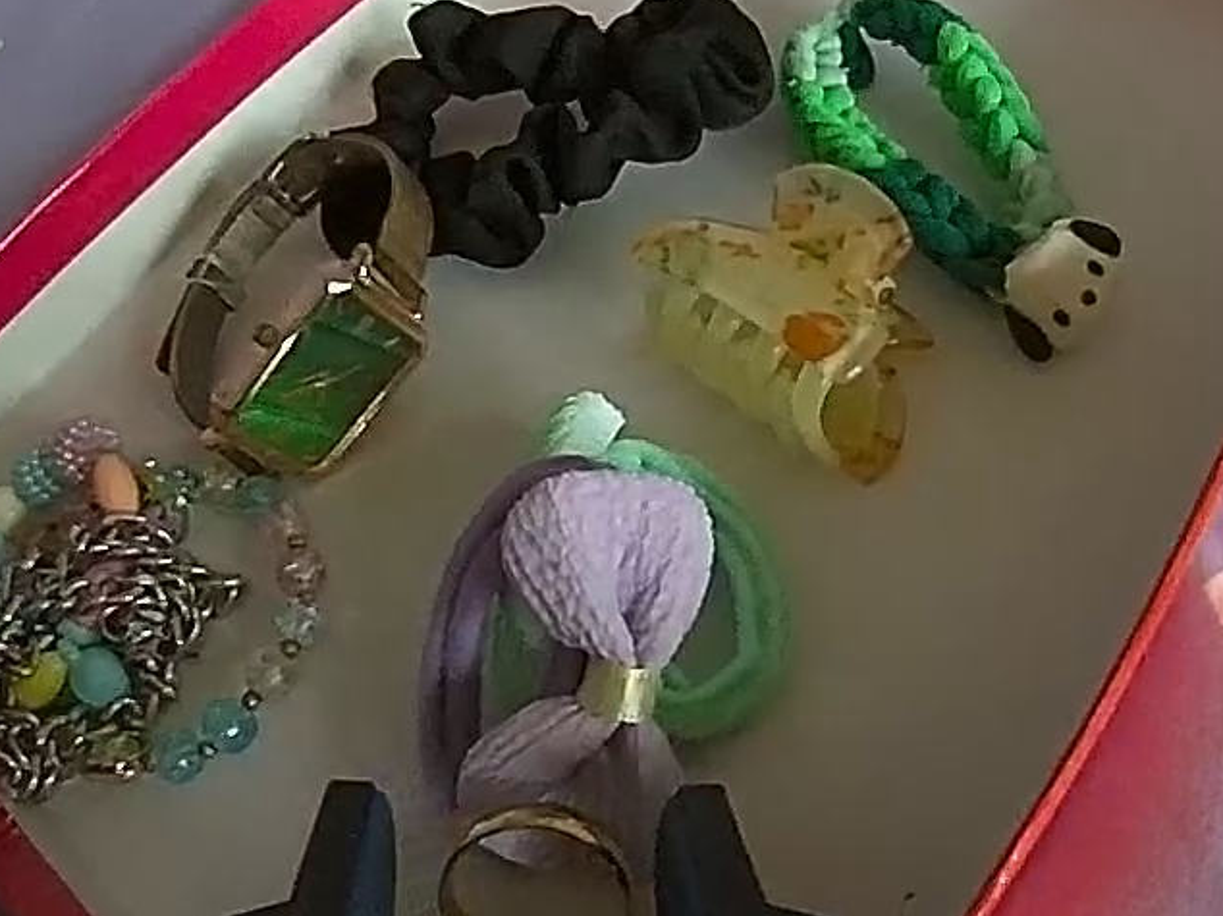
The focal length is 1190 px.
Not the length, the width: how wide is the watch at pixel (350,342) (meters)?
My estimate is 0.05 m.
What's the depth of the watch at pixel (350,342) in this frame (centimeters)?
Close to 19 cm.
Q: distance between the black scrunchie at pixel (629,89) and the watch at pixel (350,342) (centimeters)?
It comes to 6 cm.
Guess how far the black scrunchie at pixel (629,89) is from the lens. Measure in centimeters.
Depth: 19 cm.
